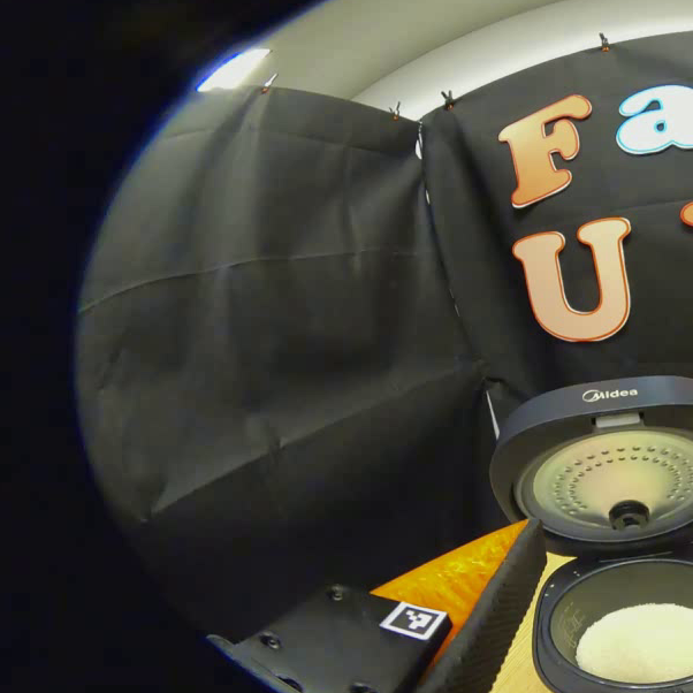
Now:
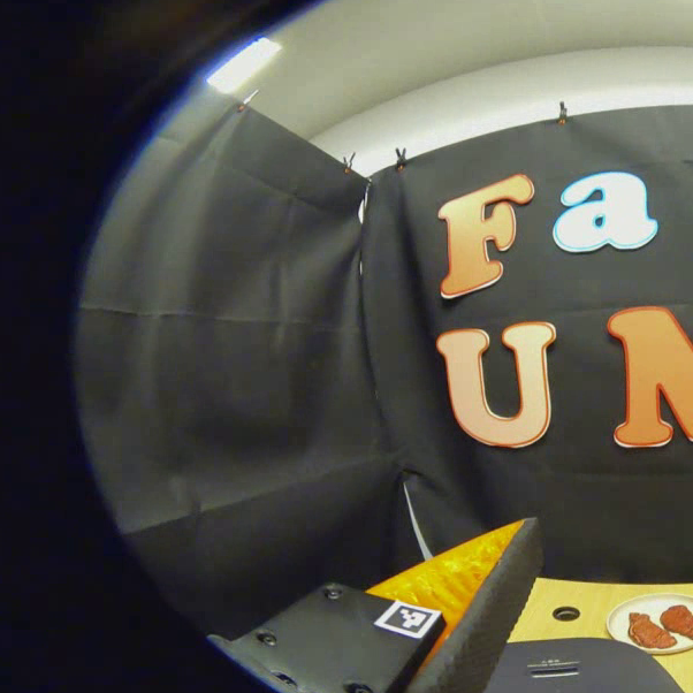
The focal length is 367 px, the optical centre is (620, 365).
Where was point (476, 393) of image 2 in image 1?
[554, 291]
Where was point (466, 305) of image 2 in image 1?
[538, 212]
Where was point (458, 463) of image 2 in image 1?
[539, 366]
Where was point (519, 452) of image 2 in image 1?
[600, 346]
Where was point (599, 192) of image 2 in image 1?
[655, 103]
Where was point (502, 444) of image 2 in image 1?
[583, 339]
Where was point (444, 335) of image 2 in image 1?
[520, 241]
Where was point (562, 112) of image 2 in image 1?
[603, 41]
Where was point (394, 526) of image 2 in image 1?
[478, 435]
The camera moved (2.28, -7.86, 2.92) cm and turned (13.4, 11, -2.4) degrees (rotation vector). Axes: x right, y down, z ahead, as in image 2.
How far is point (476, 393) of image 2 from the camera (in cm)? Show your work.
Match in image 1: (554, 291)
Lens distortion: too large to triangulate
Depth ≈ 83.5 cm
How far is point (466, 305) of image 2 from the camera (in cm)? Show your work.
Match in image 1: (538, 212)
Lens distortion: too large to triangulate
Depth ≈ 85.4 cm
